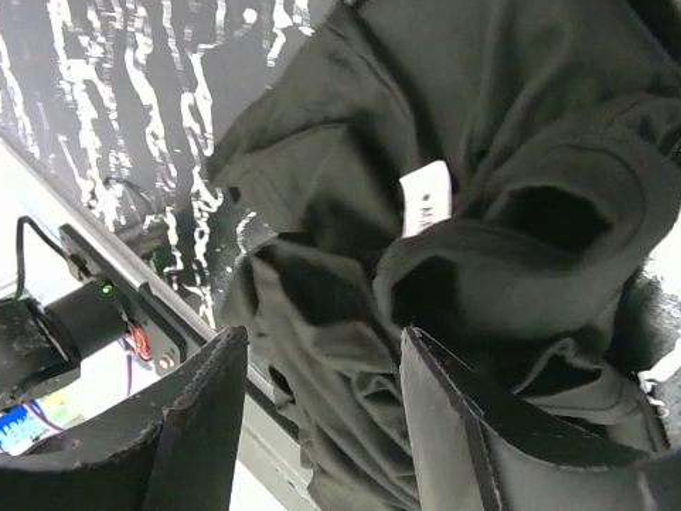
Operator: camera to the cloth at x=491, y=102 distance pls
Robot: ~169mm
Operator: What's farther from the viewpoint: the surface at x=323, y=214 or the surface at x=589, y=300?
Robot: The surface at x=323, y=214
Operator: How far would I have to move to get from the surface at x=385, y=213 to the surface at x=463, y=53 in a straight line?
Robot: ~66mm
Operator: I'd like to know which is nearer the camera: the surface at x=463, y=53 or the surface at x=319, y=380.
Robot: The surface at x=463, y=53
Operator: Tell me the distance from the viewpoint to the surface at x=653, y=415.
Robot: ~207mm
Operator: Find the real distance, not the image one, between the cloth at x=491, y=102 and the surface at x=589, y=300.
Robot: ~69mm
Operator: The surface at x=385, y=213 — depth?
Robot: ~225mm
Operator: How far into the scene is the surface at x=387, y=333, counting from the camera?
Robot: ~201mm
